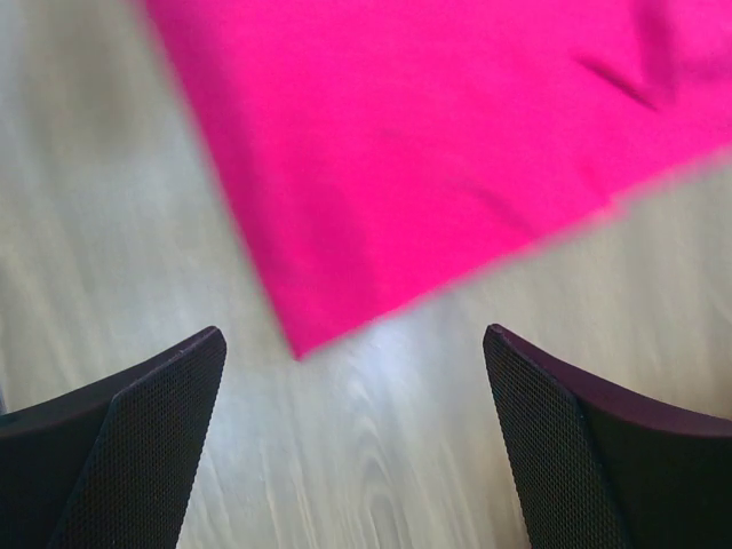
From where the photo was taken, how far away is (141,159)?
239 millimetres

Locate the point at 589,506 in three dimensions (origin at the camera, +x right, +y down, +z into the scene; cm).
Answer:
(3.9, 4.0, 7.8)

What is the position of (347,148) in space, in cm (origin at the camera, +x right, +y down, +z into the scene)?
(-1.2, -7.3, 25.4)

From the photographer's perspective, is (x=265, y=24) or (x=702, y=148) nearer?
(x=265, y=24)

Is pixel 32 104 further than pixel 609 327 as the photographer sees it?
No

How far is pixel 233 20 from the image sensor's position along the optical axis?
9.35 inches

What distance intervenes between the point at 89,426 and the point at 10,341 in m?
0.210

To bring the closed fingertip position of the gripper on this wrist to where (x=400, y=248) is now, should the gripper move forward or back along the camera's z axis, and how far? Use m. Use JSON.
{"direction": "forward", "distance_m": 0.115}

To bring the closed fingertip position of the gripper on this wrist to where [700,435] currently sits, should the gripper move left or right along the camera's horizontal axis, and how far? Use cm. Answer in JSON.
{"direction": "right", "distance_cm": 4.8}

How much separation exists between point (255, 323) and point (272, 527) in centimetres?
12.5

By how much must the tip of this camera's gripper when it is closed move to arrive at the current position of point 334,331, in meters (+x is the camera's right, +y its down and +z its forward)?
(-0.014, 0.012, 0.114)

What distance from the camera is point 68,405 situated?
8.5 cm

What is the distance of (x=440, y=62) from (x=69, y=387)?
0.277 meters

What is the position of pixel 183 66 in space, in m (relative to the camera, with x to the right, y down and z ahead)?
(-0.099, -0.113, 0.238)

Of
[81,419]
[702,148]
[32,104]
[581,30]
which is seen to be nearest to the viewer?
[81,419]

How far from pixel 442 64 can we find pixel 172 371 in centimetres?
23.0

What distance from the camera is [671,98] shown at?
283 millimetres

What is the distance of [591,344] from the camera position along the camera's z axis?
29.7 centimetres

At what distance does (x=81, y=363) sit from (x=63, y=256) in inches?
2.29

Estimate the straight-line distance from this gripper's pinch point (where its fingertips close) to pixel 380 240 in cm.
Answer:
12.0

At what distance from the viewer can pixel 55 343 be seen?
23.9 centimetres

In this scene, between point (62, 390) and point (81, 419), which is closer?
point (81, 419)

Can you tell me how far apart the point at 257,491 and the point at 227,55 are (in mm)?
248

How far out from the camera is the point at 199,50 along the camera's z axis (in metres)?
0.238

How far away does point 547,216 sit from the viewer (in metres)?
0.281

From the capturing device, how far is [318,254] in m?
0.256

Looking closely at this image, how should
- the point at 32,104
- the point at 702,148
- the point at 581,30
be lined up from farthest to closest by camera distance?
1. the point at 702,148
2. the point at 581,30
3. the point at 32,104
